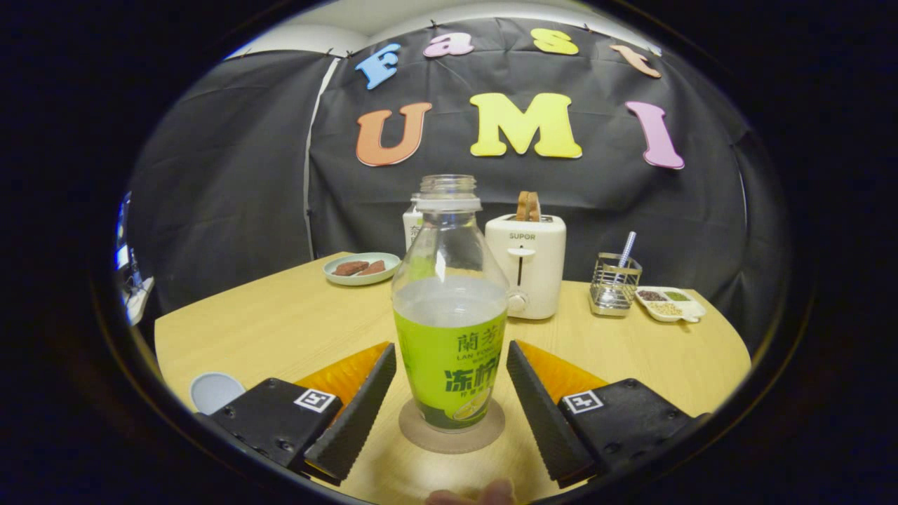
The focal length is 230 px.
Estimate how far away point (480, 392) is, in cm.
11.6
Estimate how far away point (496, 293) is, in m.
0.109
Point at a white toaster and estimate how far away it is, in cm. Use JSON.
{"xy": [525, 243], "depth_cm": 30.6}
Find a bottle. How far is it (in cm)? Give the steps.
Location: (450, 285)
Opposite edges: (393, 303), (506, 303)
Apparent size = 506 - 393 = 113 px
Actual size ≈ 5.6 cm
Distance = focal length × actual size / apparent size = 230 × 5.6 / 113 = 11.4 cm
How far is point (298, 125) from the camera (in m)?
0.666
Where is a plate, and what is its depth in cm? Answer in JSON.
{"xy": [356, 279], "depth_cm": 45.7}
